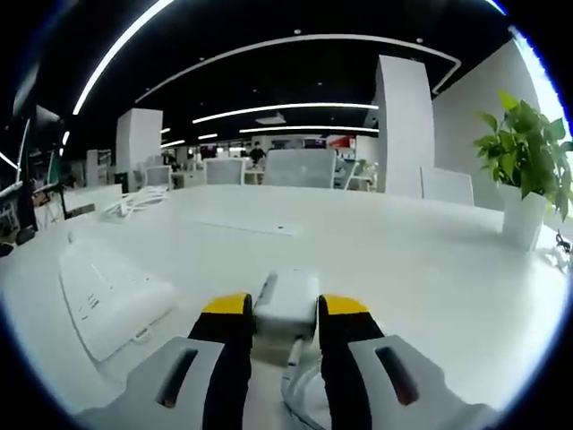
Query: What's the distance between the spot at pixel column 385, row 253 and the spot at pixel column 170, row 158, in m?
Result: It's about 5.417 meters.
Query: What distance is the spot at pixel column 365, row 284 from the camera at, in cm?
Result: Close to 15.8 centimeters.
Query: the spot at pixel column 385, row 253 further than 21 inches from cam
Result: no
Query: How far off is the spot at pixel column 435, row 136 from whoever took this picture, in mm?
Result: 1777 millimeters, roughly.
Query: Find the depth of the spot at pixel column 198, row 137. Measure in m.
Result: It's 4.510 meters away.
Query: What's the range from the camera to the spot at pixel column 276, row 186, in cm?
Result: Maybe 82.9 centimeters.
